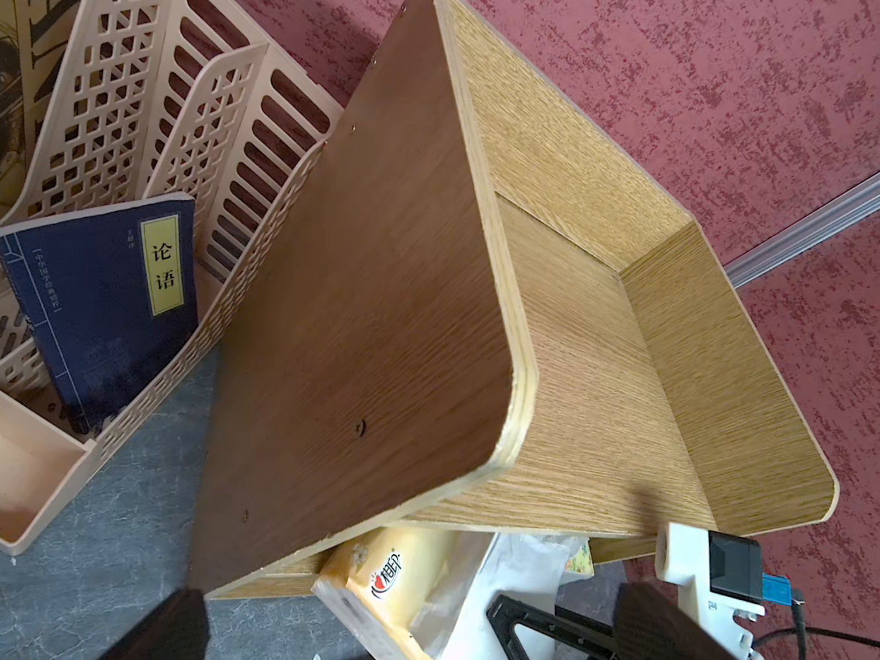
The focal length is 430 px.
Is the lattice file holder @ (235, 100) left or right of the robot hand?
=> It's left for the lattice file holder @ (235, 100).
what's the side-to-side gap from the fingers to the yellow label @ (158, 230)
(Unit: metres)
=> Best guess: 0.205m left.
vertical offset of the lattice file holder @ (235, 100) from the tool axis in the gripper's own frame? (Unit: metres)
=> Go 0.108m up.
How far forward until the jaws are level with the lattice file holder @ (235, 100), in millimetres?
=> 351mm from the fingertips.
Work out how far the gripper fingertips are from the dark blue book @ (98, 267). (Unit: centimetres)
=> I estimate 35.3cm.
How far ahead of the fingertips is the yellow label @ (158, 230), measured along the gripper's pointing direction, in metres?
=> About 0.294m.
